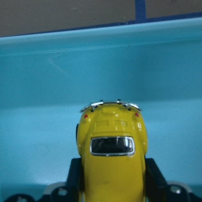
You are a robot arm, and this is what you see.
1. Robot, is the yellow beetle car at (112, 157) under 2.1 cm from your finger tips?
No.
